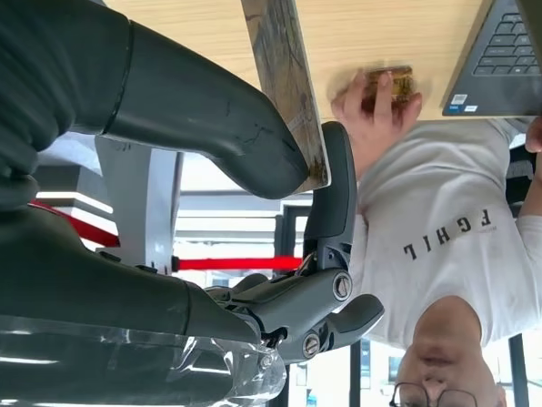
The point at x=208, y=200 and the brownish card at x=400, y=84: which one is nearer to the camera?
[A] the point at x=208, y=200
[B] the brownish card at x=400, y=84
[B] the brownish card at x=400, y=84

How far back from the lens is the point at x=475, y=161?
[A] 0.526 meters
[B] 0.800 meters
[B] 0.800 meters

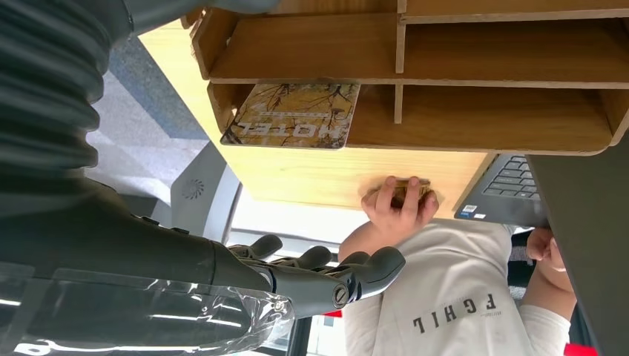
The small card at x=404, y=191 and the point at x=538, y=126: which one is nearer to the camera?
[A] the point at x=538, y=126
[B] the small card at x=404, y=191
[A] the point at x=538, y=126

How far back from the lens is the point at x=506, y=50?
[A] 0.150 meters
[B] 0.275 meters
[A] 0.150 meters

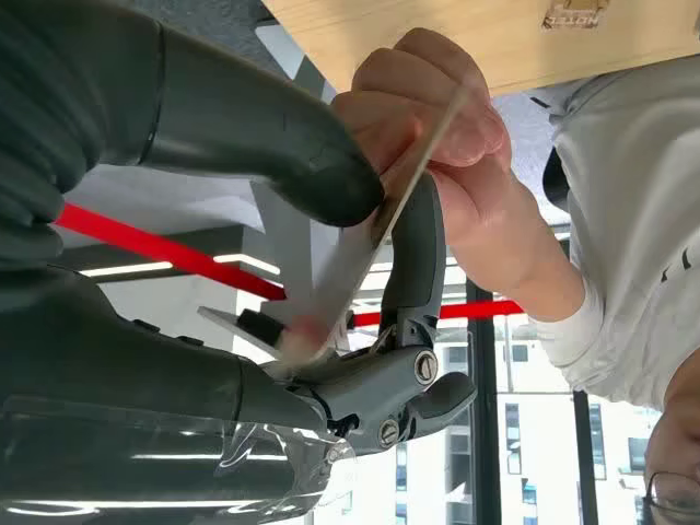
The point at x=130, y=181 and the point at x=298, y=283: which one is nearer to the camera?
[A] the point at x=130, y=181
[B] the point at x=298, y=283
[B] the point at x=298, y=283

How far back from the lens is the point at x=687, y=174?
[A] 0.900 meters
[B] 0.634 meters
[B] 0.634 meters

